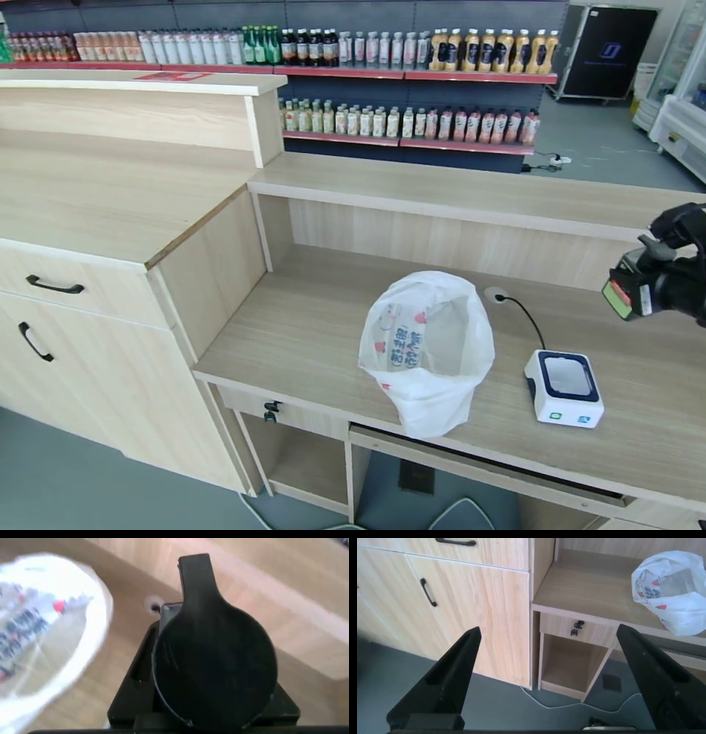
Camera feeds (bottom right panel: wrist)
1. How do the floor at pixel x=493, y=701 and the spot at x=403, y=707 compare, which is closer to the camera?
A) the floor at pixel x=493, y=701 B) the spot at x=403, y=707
B) the spot at x=403, y=707
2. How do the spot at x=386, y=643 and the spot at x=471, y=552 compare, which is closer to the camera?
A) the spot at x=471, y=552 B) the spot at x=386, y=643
A) the spot at x=471, y=552
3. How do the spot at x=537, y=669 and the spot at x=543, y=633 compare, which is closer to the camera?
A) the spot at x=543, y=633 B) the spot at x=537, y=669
A) the spot at x=543, y=633
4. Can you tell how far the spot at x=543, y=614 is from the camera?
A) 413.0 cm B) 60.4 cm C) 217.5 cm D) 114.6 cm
B) 60.4 cm
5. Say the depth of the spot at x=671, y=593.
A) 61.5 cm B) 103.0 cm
A) 61.5 cm
